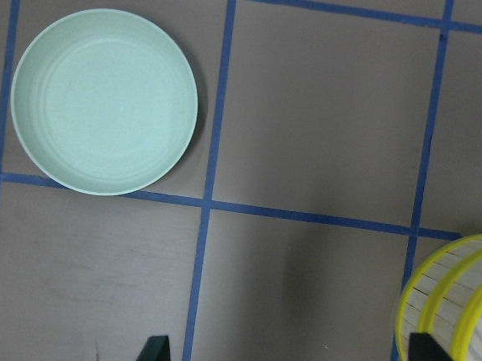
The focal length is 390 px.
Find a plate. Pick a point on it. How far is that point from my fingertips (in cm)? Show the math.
Where the fingertips would meet: pixel (286, 343), depth ≈ 16.0 cm
Plate: pixel (102, 101), depth ≈ 44.0 cm
Forward = object depth - fingertip depth = 44.0 - 16.0 = 28.0 cm
Right of the fingertips ≈ -18.8 cm
Down from the fingertips ≈ -17.2 cm
Straight-line distance = √(forward² + right² + down²) = √(28.0² + (-18.8)² + (-17.2)²) = 37.9 cm
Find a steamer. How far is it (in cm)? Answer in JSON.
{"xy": [463, 302], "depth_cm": 34.5}
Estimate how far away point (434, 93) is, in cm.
44.9
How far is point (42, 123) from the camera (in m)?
0.435
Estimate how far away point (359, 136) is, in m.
0.449
